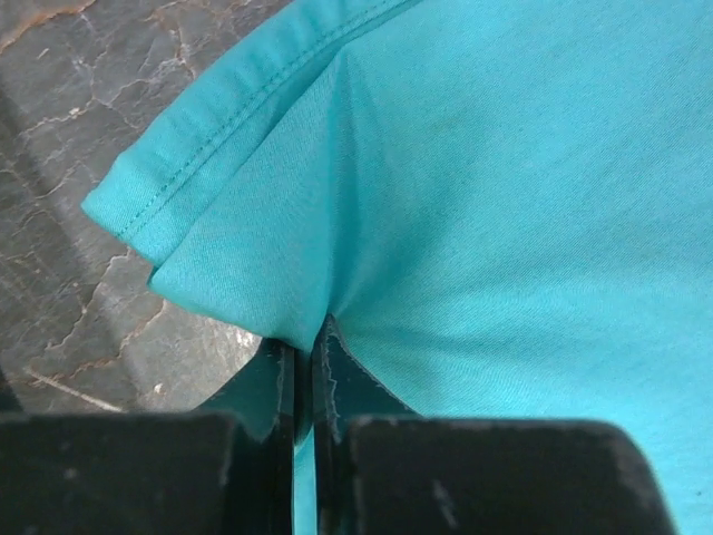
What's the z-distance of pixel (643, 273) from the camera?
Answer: 0.151 metres.
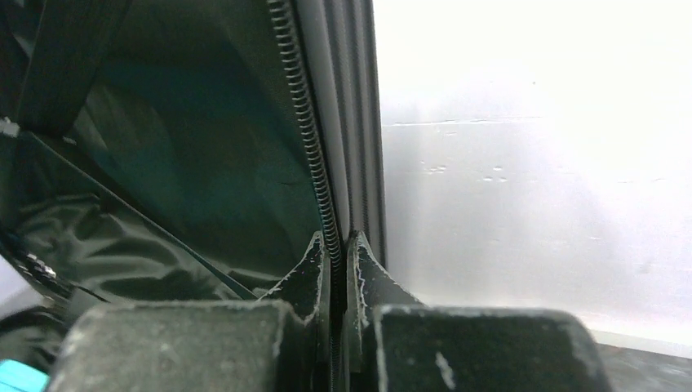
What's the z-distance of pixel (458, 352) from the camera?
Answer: 0.031 metres.
